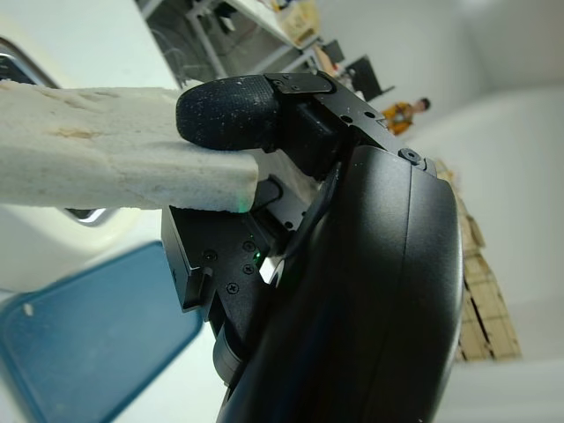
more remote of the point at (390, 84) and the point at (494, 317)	the point at (390, 84)
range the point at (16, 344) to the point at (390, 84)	4.48 m
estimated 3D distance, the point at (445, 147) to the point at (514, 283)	1.69 m
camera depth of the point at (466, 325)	2.70 m
